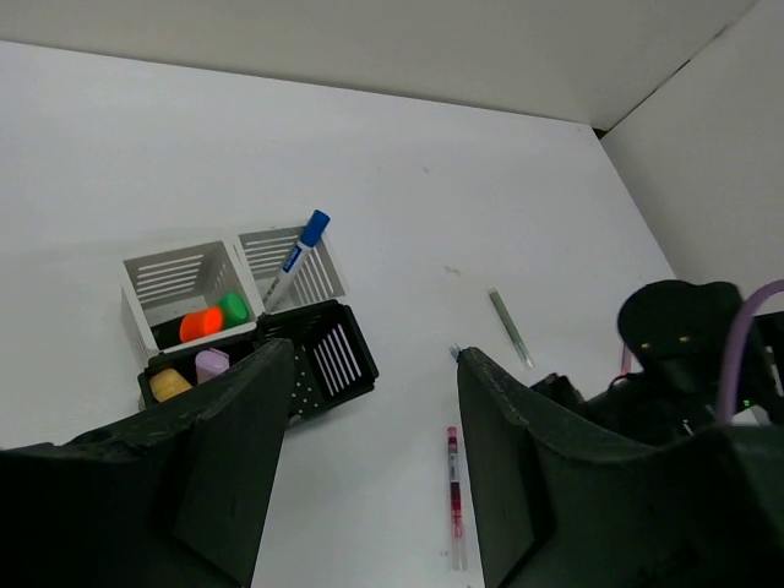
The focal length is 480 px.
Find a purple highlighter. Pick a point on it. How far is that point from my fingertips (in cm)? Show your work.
Where the fingertips would meet: pixel (372, 352), depth: about 14.9 cm
Purple highlighter: pixel (211, 361), depth: about 33.4 cm
Forward = object depth - fingertip depth = 33.4 - 14.9 = 18.5 cm
Right of the fingertips: about -12.0 cm
Down from the fingertips: about 2.8 cm
Straight-line distance = sqrt(forward^2 + right^2 + down^2) = sqrt(18.5^2 + (-12.0)^2 + 2.8^2) = 22.2 cm
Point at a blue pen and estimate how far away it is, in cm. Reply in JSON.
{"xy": [309, 239], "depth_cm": 42.9}
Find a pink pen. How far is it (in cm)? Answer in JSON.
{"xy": [458, 544], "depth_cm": 48.4}
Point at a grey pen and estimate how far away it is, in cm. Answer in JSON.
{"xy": [496, 300], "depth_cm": 66.0}
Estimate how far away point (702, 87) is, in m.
0.907
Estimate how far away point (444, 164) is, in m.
0.740
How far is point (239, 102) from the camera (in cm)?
60.0
